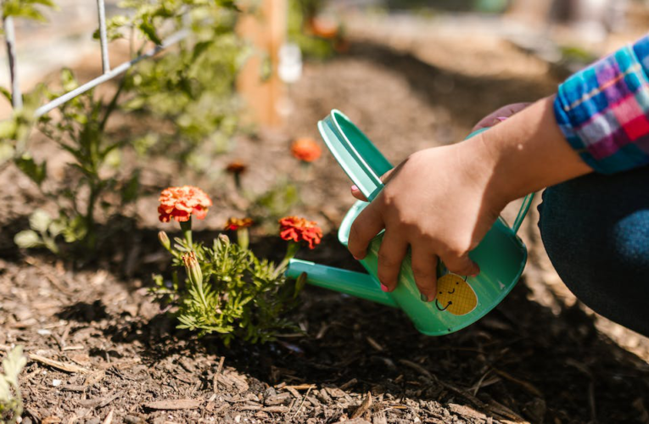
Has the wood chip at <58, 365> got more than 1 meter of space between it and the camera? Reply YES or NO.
NO
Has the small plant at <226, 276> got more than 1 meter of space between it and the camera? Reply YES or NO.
NO
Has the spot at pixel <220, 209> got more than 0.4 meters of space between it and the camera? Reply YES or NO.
YES
